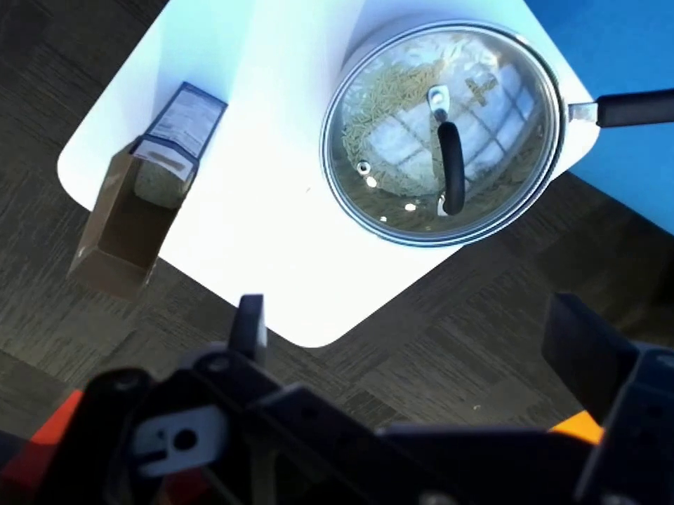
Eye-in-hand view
Operator: Camera distance of the point at (503, 310)?
A) 58.1 inches B) 30.9 inches
Robot: A
Operator: What depth would a depth sensor at the camera report for the point at (92, 202)?
A) 19.7 inches B) 9.3 inches C) 88.1 inches D) 41.7 inches
Robot: A
Operator: Assess if the point at (250, 367) is at a larger distance from the camera than the point at (0, 318).
A) Yes B) No
Robot: B
Operator: Please tell me the depth of the point at (443, 125) as seen from the camera.
A) 12.8 inches B) 7.1 inches
Robot: A
